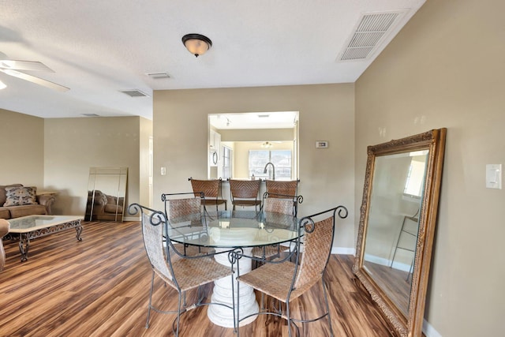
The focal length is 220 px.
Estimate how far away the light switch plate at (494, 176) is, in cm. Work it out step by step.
Edges: (494, 164), (494, 188)
True size ≈ 12.5 cm
Size in the image = 188 − 164 = 24 px
Depth = focal length × true size / size in the image = 220 × 12.5 / 24 = 114.6 cm
